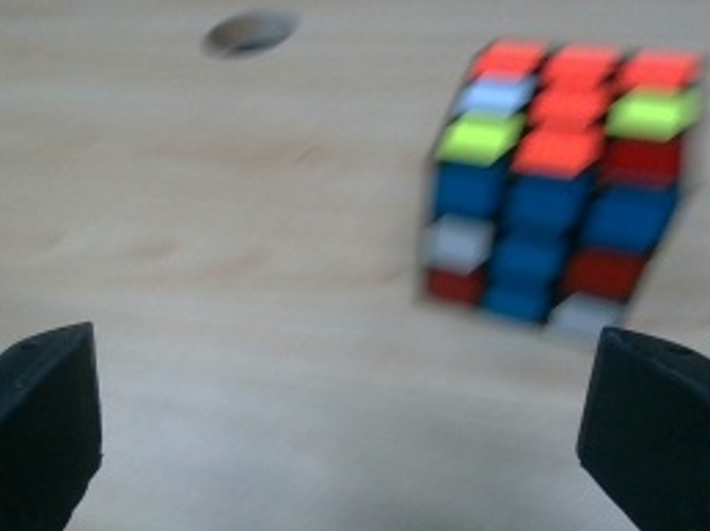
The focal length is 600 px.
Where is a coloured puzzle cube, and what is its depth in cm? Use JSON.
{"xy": [557, 163], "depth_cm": 13.9}
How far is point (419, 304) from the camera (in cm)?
18.9
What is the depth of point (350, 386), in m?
0.174
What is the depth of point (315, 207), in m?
0.226
